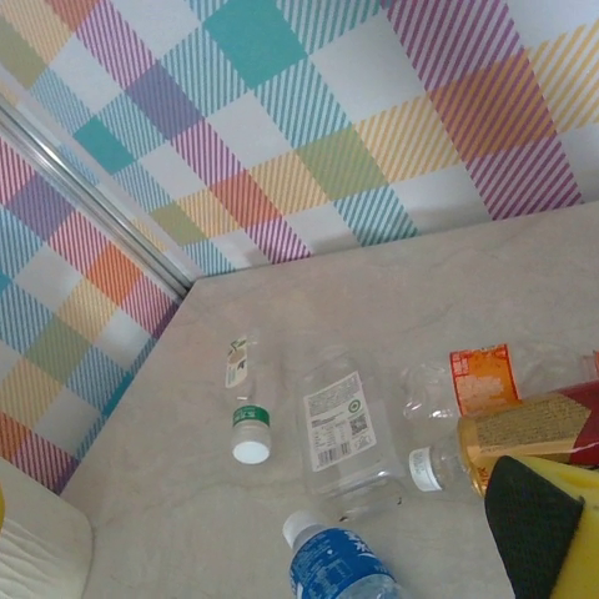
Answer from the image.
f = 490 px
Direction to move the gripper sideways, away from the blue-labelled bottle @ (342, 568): left.
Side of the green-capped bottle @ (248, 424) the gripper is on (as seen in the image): left
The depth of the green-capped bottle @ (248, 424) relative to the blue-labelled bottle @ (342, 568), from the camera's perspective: farther.
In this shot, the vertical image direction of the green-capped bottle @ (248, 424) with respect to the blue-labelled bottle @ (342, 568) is up.
